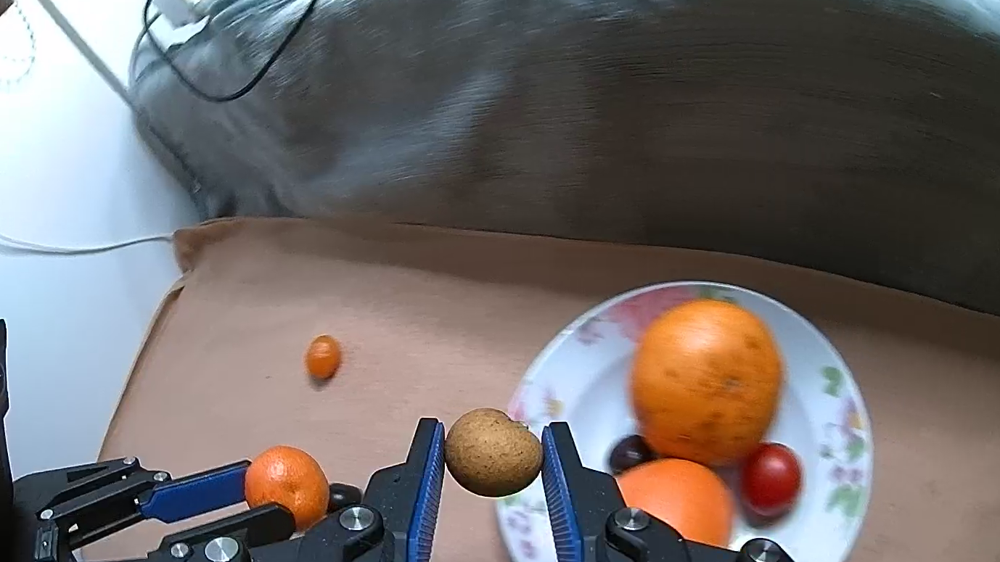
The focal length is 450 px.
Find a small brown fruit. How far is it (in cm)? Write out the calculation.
Pixel: (490, 453)
Endpoints: (450, 431), (533, 478)
Span in the image = sqrt((533 - 450)^2 + (478 - 431)^2) = 95 px
Actual span ≈ 2.5 cm
Depth = focal length * actual span / span in the image = 450 * 2.5 / 95 = 11.8 cm
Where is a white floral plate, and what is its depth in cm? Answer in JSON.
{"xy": [575, 381], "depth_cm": 21.8}
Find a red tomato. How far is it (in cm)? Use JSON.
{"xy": [773, 476], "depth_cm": 15.6}
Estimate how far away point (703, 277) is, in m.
0.226
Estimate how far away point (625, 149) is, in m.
0.180
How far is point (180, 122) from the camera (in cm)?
30.5
